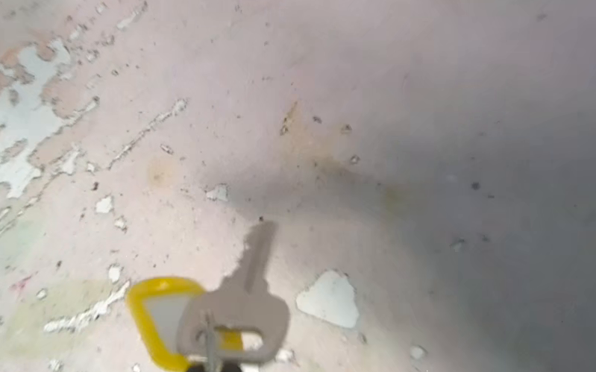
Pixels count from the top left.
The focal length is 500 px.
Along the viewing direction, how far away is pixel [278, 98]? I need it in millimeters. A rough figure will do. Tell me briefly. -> Roughly 196 mm.
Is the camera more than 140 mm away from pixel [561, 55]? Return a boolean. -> True
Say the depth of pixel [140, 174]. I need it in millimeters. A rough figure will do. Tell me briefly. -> Roughly 199 mm from the viewpoint.
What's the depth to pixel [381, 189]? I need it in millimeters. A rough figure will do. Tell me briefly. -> The depth is 191 mm.
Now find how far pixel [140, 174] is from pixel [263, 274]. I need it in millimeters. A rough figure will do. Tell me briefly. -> Somewhere around 61 mm.
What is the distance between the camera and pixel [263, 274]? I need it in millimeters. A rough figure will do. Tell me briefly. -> Estimated at 186 mm.
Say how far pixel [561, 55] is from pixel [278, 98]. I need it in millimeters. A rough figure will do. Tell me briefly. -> That's roughly 98 mm.
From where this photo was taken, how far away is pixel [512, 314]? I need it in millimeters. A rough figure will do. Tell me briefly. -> It's roughly 186 mm from the lens.
